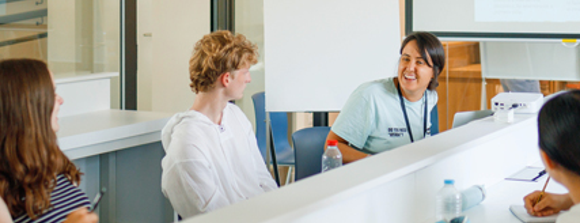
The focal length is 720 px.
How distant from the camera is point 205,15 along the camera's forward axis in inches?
225

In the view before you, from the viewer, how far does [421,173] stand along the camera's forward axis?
7.67 ft

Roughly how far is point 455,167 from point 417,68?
81 cm

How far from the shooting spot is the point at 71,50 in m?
4.41

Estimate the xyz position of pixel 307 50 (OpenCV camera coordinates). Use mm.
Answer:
(103, -352, 4158)

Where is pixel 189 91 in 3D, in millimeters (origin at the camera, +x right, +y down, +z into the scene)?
(-837, -164, 5942)

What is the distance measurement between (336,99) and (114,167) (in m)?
1.33

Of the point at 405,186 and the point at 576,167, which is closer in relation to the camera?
the point at 576,167

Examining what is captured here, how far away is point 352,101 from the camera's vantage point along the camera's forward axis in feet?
11.0

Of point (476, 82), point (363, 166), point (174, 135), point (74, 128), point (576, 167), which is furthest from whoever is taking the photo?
point (476, 82)

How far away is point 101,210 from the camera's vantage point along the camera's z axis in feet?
13.5

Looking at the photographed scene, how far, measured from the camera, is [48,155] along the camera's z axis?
5.90ft

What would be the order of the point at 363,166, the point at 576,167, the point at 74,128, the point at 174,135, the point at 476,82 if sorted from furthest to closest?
1. the point at 476,82
2. the point at 74,128
3. the point at 174,135
4. the point at 363,166
5. the point at 576,167

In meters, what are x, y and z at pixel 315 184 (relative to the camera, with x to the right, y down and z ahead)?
(0.07, 0.19, 1.90)

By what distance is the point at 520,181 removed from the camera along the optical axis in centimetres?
295

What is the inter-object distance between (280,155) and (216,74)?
6.07 ft

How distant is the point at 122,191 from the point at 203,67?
1668mm

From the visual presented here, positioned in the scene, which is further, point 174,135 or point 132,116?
point 132,116

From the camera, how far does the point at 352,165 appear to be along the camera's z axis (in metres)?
2.17

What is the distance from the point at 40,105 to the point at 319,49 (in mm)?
2532

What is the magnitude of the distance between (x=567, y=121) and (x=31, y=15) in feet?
10.9

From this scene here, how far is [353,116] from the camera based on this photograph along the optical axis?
333 centimetres

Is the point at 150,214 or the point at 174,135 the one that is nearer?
the point at 174,135
